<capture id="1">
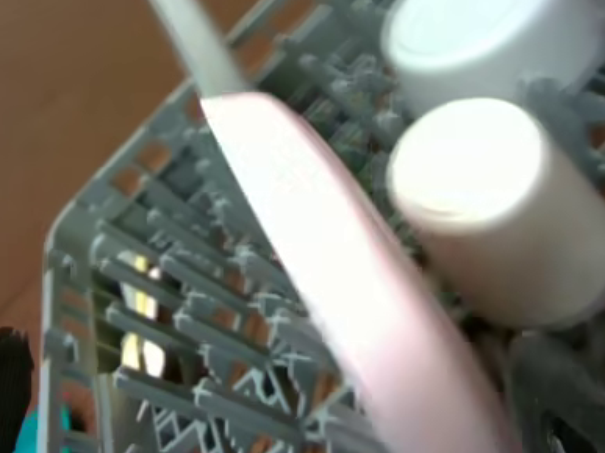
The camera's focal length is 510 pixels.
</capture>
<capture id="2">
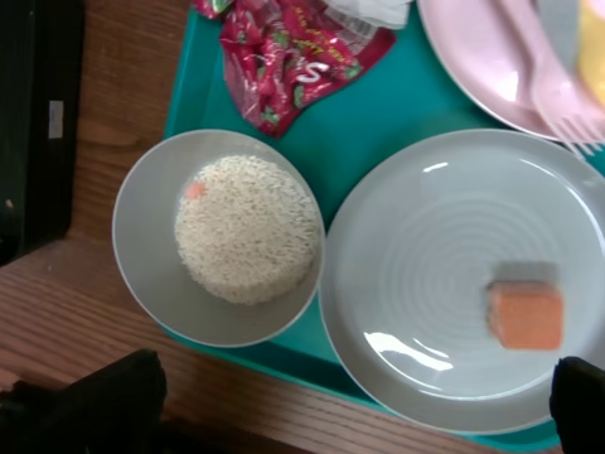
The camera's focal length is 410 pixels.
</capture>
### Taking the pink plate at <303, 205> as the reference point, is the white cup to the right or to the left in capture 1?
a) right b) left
a) right

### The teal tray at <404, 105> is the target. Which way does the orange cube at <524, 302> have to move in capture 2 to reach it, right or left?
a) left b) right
a) left

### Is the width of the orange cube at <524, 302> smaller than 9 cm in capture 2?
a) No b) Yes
b) Yes

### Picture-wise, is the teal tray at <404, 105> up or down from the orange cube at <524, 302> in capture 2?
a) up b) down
a) up

